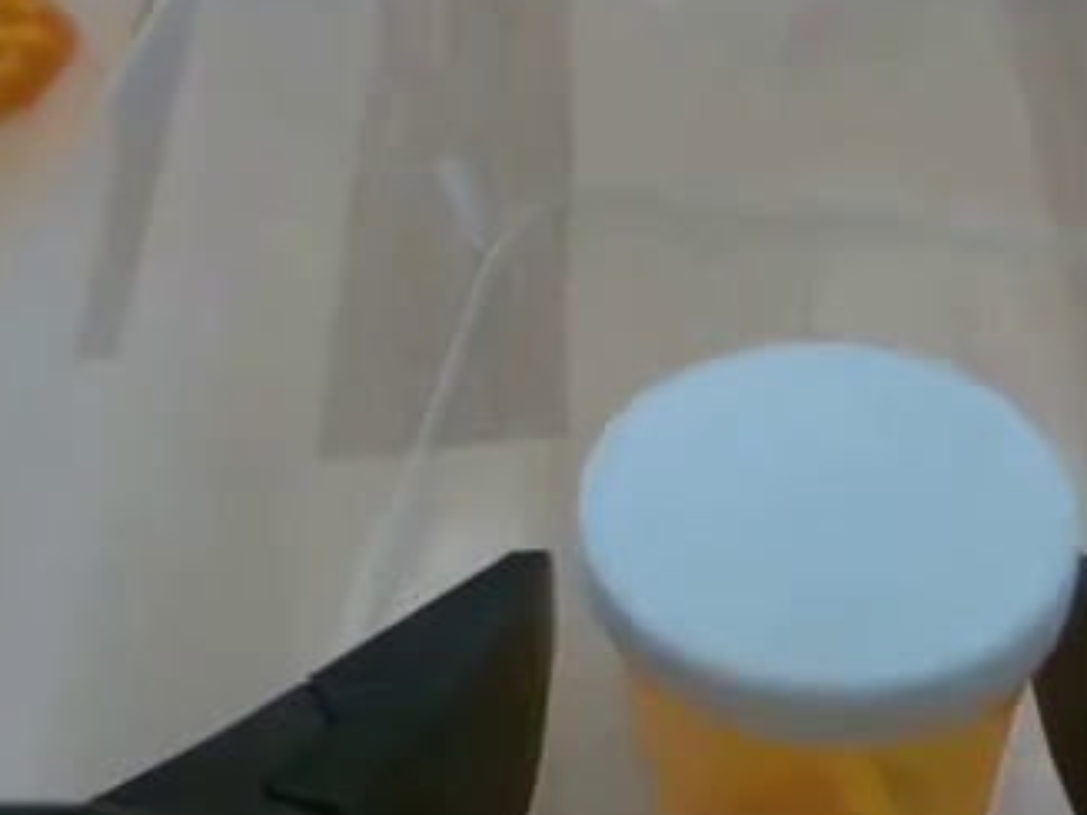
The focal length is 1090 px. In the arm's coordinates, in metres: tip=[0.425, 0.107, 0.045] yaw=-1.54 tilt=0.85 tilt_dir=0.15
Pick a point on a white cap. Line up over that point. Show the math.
White cap: at (832, 523)
Spot straight below the gripper: (796, 594)
Offset right in the picture ≈ 0.004 m
Offset up in the picture ≈ 0.001 m
Picture right, in the arm's axes = (cos(yaw), sin(yaw)) = (cos(-1.54), sin(-1.54)) = (0.031, -1.000)
Picture up, in the arm's axes = (-sin(yaw), cos(yaw)) = (1.000, 0.031)
Move = offset right × picture right + offset up × picture up = 0.004 × (0.031, -1.000) + 0.001 × (1.000, 0.031) = (0.001, -0.004) m
Target = tip + move = (0.425, 0.107) + (0.001, -0.004) = (0.426, 0.103) m
Distance to move = √(0.001² + (-0.004)²) = 0.004 m
Lined up before moving (within 0.02 m)? 0.004 < 0.02, so yes
